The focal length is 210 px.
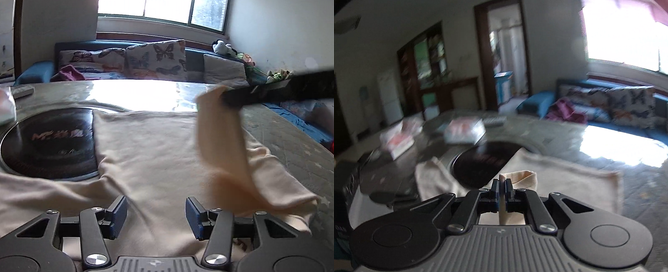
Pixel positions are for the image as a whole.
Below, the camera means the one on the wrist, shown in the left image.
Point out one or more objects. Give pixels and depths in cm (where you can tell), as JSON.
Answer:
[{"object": "sleeve", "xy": [221, 133]}, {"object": "round table", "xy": [301, 141], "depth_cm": 44.3}, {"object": "black induction hob", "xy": [51, 147], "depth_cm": 26.7}, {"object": "remote", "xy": [23, 91], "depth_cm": 41.6}]

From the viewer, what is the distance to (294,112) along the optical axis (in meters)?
1.81

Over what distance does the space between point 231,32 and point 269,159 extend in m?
3.20

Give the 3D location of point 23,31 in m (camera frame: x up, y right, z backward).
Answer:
(1.025, -1.342, -1.391)

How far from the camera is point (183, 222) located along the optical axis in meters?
0.18

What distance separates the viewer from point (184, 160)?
27.7 centimetres

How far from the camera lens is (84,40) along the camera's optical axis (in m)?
1.73

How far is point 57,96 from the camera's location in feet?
1.45

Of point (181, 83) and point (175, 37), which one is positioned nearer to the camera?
point (181, 83)

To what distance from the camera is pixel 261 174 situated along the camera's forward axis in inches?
10.60

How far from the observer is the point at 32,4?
130.2cm

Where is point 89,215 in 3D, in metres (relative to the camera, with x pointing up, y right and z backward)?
(-0.039, -0.038, -0.090)

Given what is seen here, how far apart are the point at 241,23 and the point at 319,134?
6.763 feet

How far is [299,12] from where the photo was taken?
1.70m

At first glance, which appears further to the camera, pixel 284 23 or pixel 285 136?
pixel 284 23

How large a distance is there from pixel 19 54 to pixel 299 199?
221.7cm

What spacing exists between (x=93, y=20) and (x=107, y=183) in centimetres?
201.7

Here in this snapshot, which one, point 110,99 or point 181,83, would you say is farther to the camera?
point 181,83
